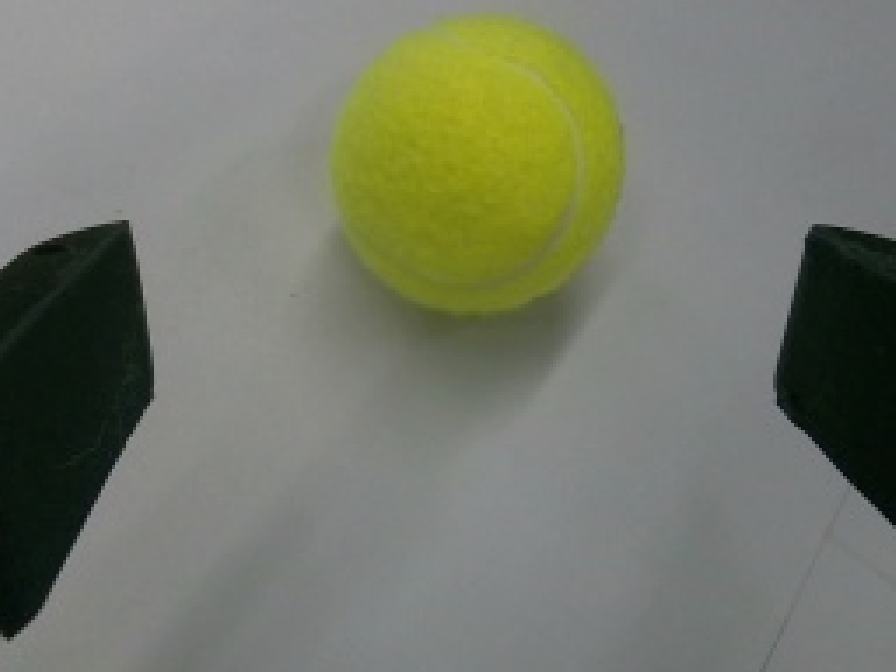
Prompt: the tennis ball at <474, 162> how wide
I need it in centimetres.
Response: Around 6.2 centimetres

